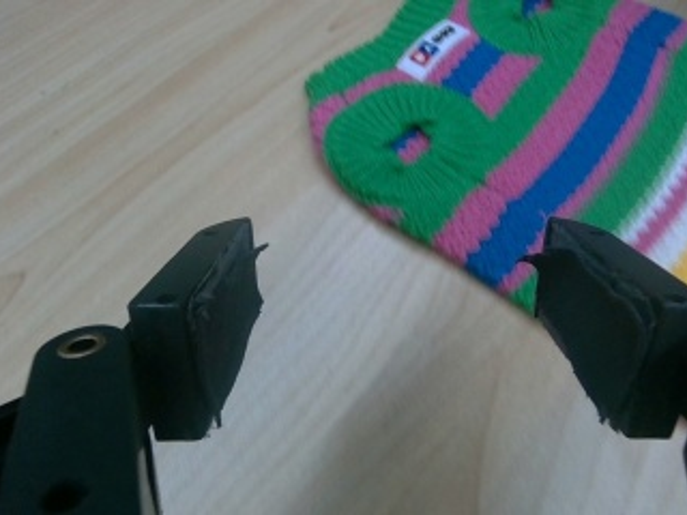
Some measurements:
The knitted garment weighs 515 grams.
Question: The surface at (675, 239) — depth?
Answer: Roughly 0.154 m from the viewpoint.

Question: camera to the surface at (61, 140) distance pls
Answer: The surface at (61, 140) sits about 0.215 m away.

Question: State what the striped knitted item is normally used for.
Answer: Being worn for warmth

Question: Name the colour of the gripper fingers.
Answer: Black

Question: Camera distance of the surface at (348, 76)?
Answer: Its depth is about 0.205 m.

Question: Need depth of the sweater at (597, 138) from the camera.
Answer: I'd say 0.177 m.

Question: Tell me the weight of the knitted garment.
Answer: 515 grams

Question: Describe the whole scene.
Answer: A brightly striped knitted garment in green, pink, blue, white and yellow lies on a light wood-grain surface, with a small white label near one edge. Two dark gripper fingers with rough, ragged edges reach in from the left and right. The gripper is open, with nothing held between its fingers.

